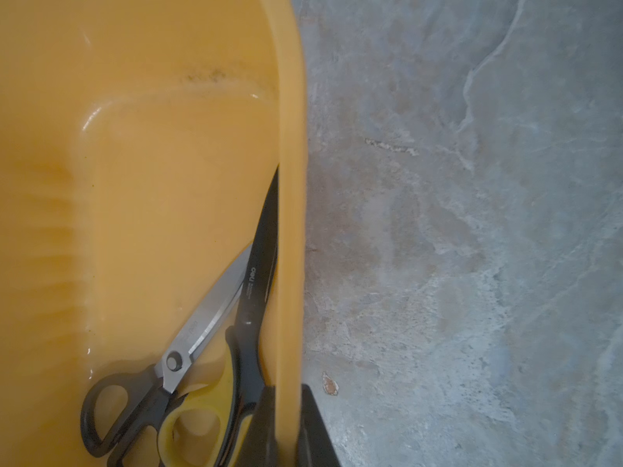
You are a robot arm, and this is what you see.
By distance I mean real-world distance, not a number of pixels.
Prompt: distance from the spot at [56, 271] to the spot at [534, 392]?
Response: They're about 27.4 centimeters apart.

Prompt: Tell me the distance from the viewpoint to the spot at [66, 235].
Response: 14.7 centimeters.

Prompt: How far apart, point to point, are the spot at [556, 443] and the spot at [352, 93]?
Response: That's roughly 19.8 centimeters.

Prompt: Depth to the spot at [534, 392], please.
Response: Approximately 14.2 centimeters.

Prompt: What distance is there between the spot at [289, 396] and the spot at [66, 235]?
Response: Estimated: 17.1 centimeters.

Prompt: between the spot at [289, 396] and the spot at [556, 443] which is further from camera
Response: I think the spot at [556, 443].

